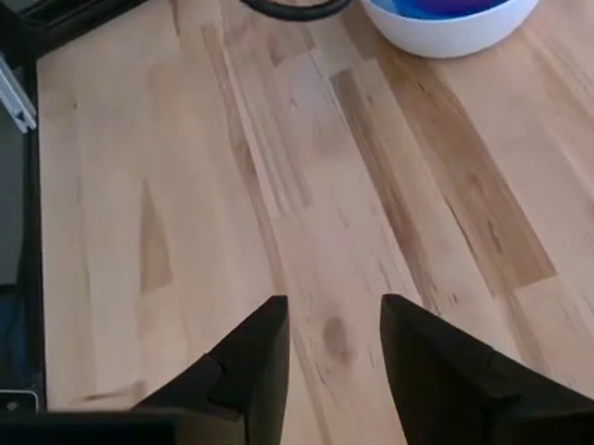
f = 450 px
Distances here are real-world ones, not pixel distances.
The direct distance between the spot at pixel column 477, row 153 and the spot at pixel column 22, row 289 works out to 42.0 cm.
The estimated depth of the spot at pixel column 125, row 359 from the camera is 36.4 cm.
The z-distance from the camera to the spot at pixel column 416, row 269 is 32.0 cm.
